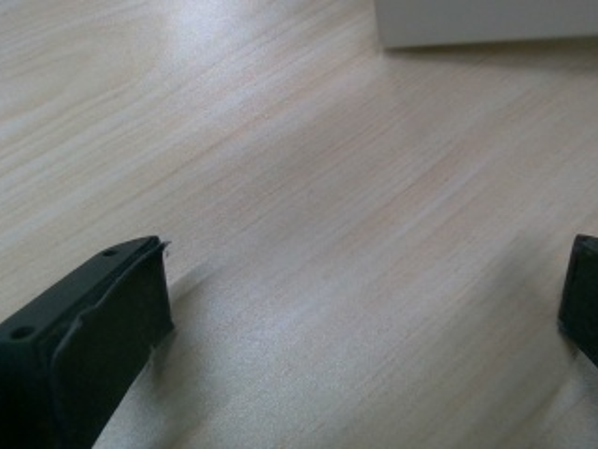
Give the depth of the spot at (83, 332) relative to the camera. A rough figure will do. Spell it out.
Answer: six centimetres
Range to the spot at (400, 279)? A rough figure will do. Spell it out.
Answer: ten centimetres
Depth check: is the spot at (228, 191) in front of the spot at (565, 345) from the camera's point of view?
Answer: no
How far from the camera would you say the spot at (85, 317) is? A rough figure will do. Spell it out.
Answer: six centimetres
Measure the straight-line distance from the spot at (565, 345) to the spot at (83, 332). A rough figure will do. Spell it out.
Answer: ten centimetres
